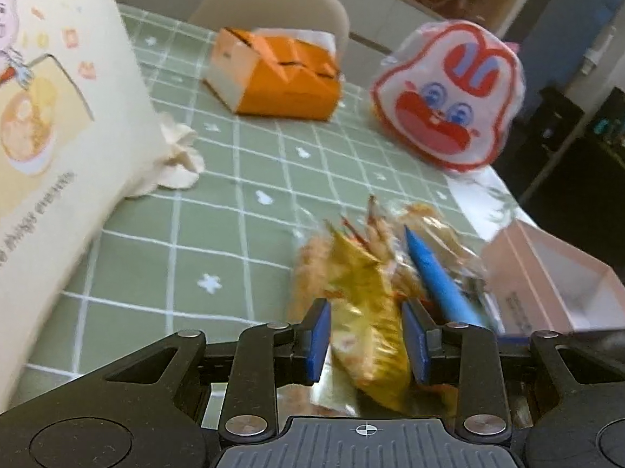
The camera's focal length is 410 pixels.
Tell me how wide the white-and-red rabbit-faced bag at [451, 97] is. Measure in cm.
20.1 cm
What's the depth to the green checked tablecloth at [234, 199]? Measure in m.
0.296 m
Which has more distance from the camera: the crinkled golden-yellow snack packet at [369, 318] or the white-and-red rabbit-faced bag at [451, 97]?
The white-and-red rabbit-faced bag
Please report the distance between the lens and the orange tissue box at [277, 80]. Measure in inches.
15.8 in
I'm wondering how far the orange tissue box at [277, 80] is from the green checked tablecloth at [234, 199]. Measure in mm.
164 mm
